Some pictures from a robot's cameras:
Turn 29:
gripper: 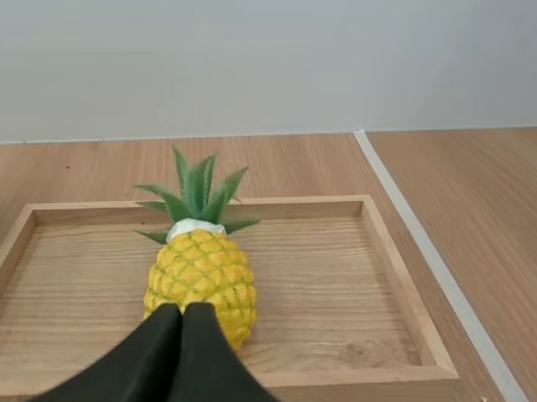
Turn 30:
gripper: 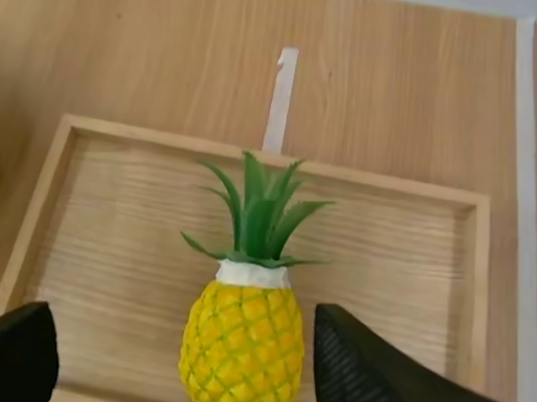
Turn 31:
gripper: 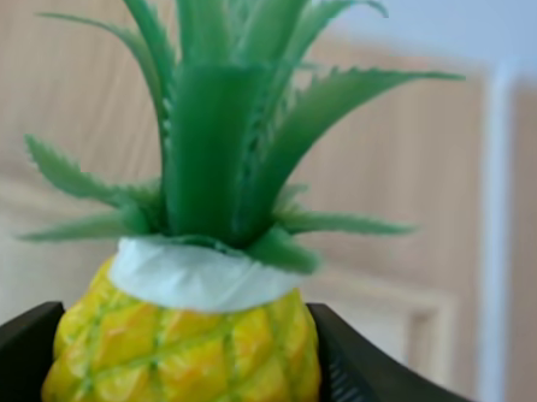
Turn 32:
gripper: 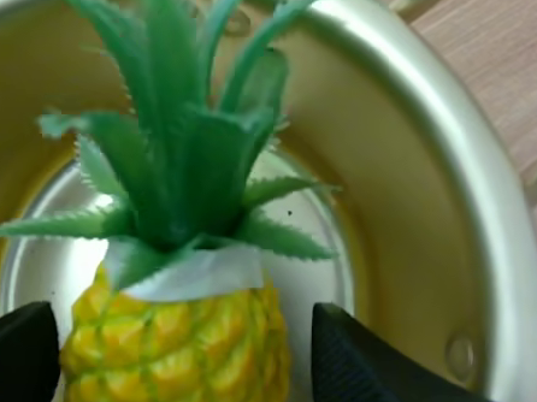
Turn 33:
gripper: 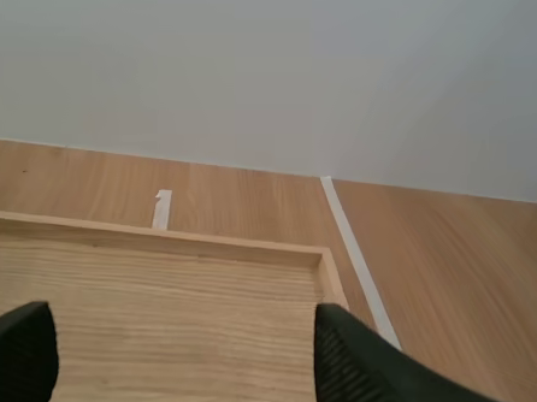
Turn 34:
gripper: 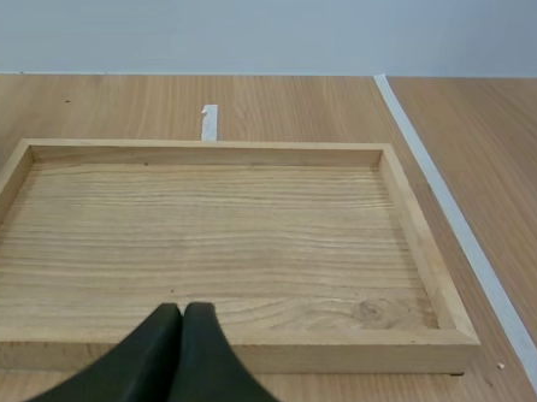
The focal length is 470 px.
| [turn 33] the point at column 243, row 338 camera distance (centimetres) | 28.7 |
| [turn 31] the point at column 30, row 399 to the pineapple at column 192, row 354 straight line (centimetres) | 4.3 |
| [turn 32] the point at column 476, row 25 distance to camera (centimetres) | 18.9 |
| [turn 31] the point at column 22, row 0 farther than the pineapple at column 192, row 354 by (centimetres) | 17.5 |
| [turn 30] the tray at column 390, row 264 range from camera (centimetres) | 27.8 |
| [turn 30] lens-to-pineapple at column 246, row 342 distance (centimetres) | 20.6 |
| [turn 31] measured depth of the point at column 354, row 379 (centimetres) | 8.4 |
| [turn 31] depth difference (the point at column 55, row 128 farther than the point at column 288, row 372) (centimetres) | 14.8 |
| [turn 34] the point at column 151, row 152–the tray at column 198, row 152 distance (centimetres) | 3.3 |
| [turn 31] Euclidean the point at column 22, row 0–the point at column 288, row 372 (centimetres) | 26.8 |
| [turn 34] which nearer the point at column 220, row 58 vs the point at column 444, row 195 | point at column 444, row 195 |
